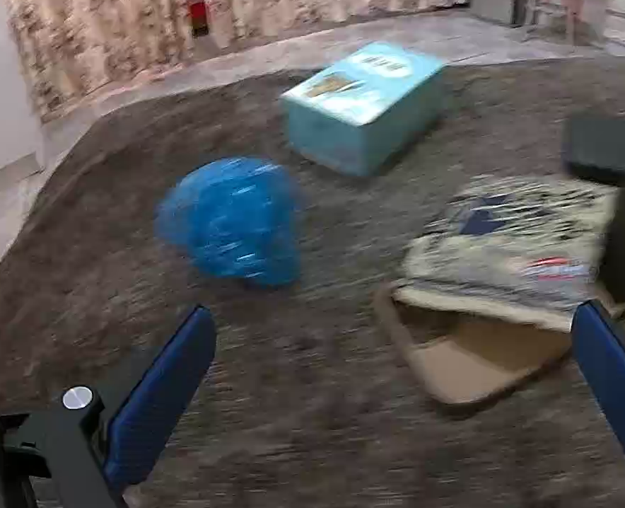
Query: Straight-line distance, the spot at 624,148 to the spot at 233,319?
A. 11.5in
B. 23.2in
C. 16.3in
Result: A.
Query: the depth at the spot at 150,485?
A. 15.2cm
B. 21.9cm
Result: A.
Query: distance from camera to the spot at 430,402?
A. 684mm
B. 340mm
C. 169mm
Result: C.
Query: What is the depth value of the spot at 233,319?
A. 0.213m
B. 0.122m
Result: A.
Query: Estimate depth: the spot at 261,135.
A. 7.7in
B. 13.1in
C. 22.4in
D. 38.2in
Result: B.
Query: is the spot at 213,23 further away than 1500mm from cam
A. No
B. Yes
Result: B.
